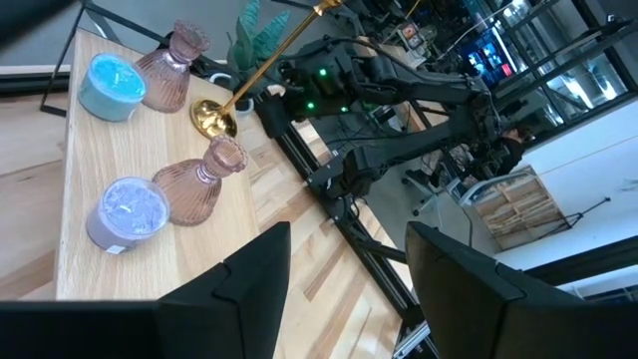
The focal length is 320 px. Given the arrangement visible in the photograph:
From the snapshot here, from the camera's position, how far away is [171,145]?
372 mm

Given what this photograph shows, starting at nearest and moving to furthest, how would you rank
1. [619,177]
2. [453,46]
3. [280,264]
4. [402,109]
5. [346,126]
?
[280,264]
[402,109]
[346,126]
[453,46]
[619,177]

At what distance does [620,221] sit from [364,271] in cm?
481.2

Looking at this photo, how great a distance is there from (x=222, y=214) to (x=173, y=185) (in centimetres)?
7.8

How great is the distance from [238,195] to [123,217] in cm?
16.2

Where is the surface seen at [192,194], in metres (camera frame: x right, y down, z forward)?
(-0.125, 0.012, 0.315)

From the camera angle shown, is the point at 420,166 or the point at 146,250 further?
the point at 420,166

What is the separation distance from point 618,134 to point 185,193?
201.43 inches

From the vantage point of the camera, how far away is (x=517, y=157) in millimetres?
2155

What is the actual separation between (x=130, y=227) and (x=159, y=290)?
0.220 ft

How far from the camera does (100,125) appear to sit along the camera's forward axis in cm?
31.2

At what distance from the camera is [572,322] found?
4.4 centimetres

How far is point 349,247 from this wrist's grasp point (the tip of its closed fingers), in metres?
0.707

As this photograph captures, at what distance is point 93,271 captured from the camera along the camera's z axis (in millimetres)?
250

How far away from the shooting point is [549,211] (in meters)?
4.590

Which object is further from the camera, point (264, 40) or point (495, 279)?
point (264, 40)

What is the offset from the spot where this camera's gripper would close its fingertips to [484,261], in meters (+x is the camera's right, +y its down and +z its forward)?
(0.028, -0.001, -0.035)

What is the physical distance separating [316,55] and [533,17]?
3950 millimetres

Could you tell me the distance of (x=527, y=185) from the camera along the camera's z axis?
4.659 meters

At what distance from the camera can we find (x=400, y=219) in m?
3.109

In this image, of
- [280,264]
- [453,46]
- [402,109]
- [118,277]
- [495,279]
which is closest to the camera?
[495,279]

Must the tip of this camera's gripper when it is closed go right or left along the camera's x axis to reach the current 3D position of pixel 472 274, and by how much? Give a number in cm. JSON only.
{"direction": "right", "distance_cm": 2.2}

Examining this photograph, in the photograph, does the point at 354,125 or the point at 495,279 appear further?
the point at 354,125

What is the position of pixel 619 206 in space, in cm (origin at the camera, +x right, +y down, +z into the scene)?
(371.9, 29.6, 397.7)

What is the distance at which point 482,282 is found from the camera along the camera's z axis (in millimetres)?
65

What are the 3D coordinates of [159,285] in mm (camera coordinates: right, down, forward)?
(-143, 91, 285)

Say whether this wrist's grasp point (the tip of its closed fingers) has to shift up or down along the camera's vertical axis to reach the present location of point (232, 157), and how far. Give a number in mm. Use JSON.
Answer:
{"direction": "up", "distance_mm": 43}
